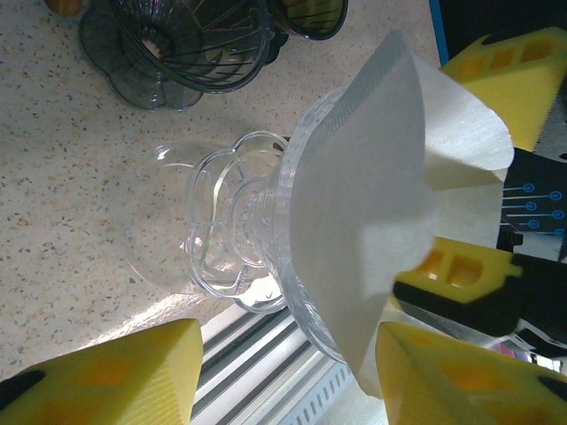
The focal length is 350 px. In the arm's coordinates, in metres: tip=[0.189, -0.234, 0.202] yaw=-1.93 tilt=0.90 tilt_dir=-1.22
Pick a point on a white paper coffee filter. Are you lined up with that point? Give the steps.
White paper coffee filter: pixel (372, 212)
Where the gripper would land if lowered straight down: (95, 274)
Gap right in the picture ≈ 0.021 m
Gap up in the picture ≈ 0.035 m
Picture right, in the arm's axes = (cos(yaw), sin(yaw)) = (cos(-1.93), sin(-1.93)) = (-0.352, -0.936)
Picture up, in the arm's axes = (-sin(yaw), cos(yaw)) = (0.936, -0.352)
Move = gap right × picture right + gap up × picture up = 0.021 × (-0.352, -0.936) + 0.035 × (0.936, -0.352) = (0.025, -0.032) m
New position = tip + move = (0.189, -0.234) + (0.025, -0.032) = (0.214, -0.266) m
Length of the move = √(0.025² + (-0.032)²) = 0.041 m
Lined up (within 0.02 m)? 0.041 ≥ 0.02, so no
